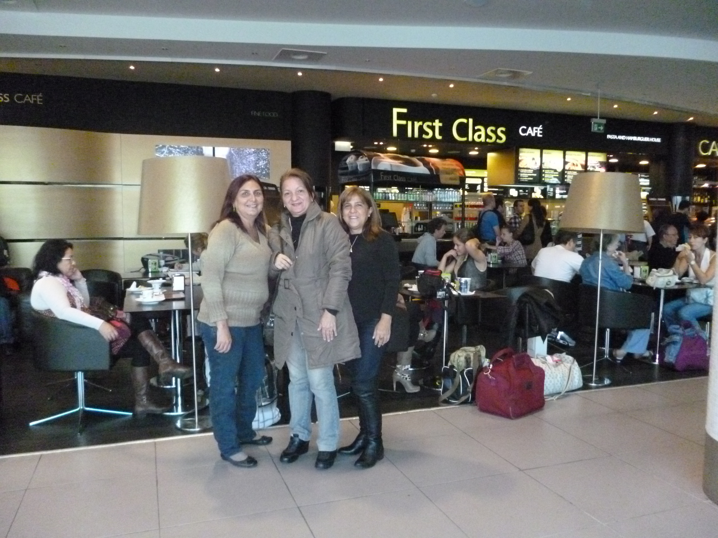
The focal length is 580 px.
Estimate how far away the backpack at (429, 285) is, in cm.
442.0
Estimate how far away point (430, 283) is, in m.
4.345
